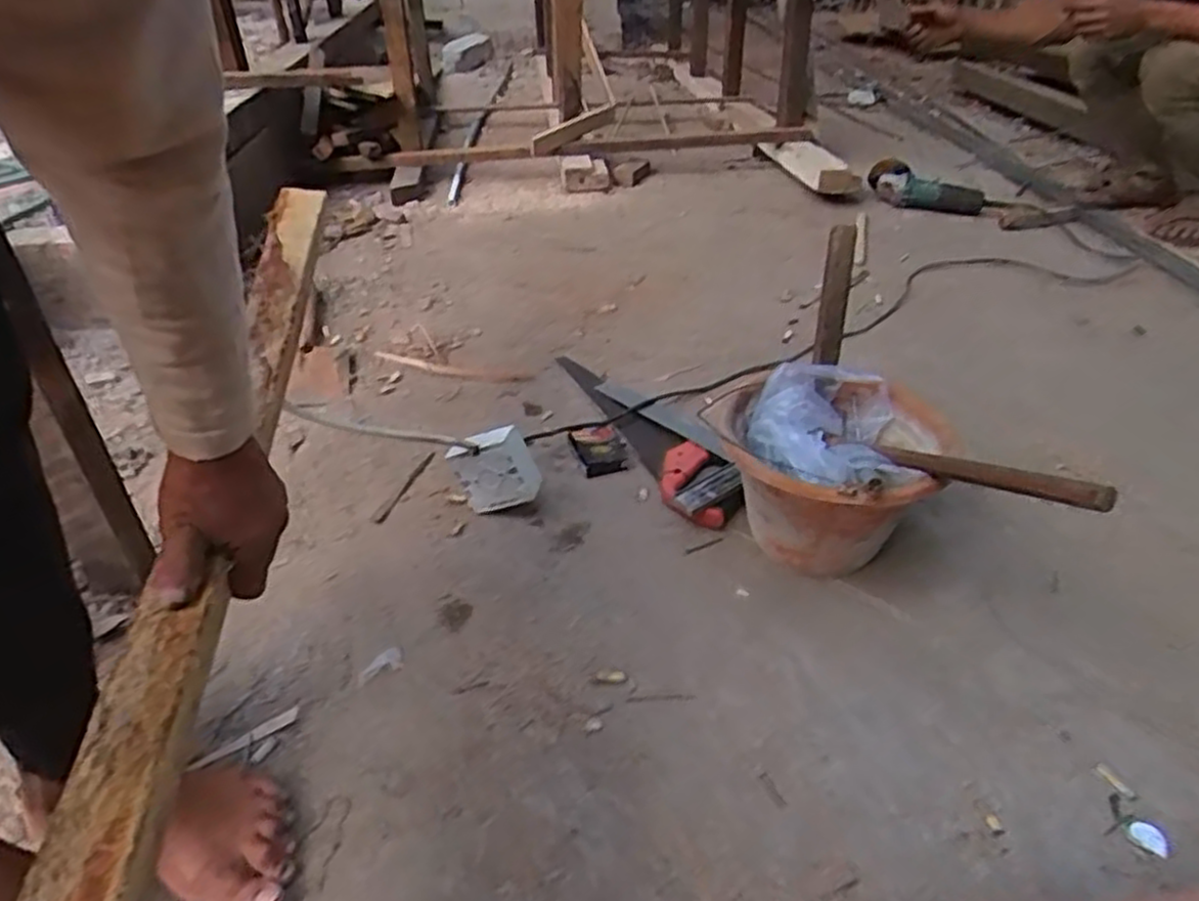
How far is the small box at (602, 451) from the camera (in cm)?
109.6
